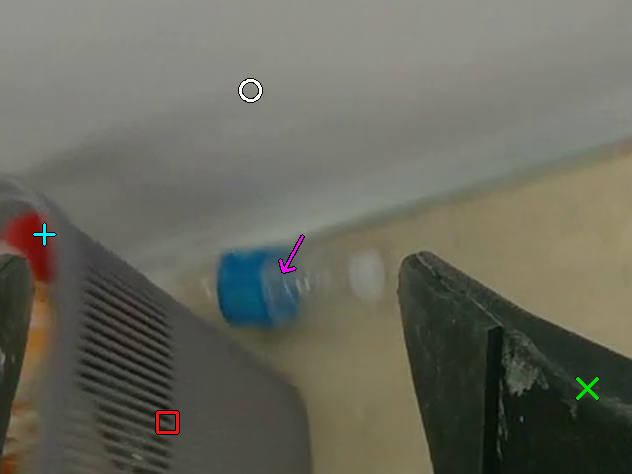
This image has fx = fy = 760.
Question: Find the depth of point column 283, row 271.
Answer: 0.570 m.

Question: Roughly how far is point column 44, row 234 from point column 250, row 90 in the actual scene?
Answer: 0.199 m.

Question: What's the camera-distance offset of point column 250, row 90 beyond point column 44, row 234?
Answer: 0.158 m.

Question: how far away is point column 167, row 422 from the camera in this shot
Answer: 0.374 m.

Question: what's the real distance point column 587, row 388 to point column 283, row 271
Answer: 0.487 m.

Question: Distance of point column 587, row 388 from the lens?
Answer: 0.086 m.

